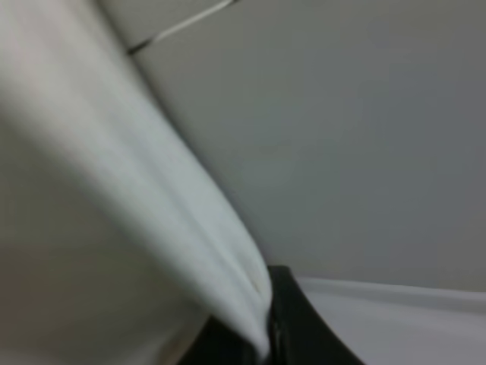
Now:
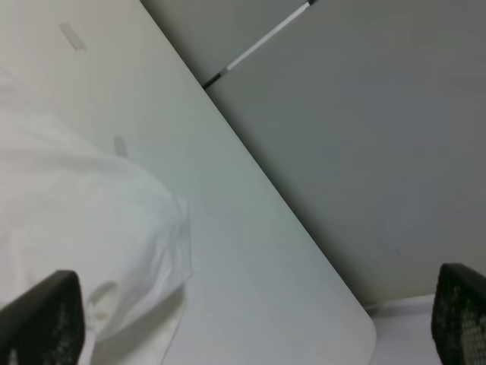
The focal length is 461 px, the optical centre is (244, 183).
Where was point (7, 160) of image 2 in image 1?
out of view
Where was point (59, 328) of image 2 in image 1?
on the gripper
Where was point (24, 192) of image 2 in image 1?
out of view
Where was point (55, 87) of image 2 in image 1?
out of view
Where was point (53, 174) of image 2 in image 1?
out of view
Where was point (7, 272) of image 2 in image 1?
out of view
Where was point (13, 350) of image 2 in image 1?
on the gripper
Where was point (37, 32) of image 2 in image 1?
out of view
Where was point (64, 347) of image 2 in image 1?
on the gripper
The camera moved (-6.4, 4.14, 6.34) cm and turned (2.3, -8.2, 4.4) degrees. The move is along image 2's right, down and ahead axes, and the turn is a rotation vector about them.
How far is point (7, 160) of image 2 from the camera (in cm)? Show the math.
Same point in image 1: out of view, so can't triangulate
Estimated depth ≈ 41.6 cm
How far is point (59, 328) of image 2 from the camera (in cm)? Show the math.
Same point in image 1: it moves with the camera, so can't triangulate
Estimated depth ≈ 10.7 cm
